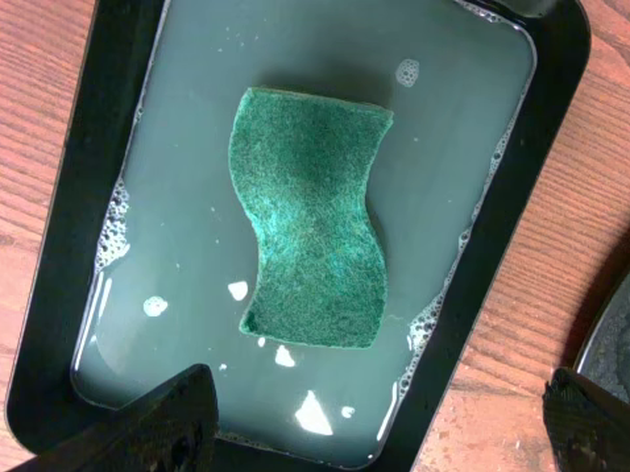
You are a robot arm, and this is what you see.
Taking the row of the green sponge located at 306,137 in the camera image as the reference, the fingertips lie below it.
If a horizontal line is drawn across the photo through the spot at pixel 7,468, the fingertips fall above it.
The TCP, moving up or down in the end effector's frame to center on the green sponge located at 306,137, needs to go 3 centimeters up.
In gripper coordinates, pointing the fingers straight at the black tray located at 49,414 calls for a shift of 16 centimeters left and 10 centimeters down.
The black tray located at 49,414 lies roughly 21 centimeters from the fingertips.
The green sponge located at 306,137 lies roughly 11 centimeters from the fingertips.
